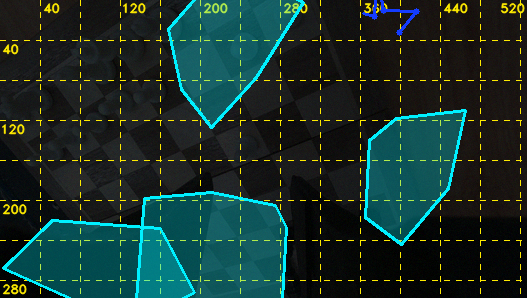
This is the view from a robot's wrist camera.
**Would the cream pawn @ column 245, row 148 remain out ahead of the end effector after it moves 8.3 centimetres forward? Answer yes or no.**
No.

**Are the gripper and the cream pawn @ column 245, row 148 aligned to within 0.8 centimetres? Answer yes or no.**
No.

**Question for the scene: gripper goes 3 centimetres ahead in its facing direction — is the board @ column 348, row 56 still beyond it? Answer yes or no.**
Yes.

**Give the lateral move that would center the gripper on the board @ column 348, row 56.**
Right: 5.6 centimetres.

